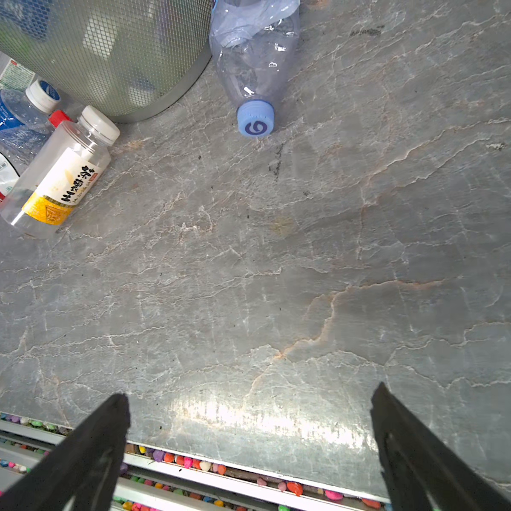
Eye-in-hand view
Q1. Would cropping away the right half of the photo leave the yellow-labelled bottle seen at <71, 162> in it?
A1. Yes.

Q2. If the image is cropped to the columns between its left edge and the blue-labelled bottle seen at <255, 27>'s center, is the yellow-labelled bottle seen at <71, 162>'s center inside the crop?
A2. Yes.

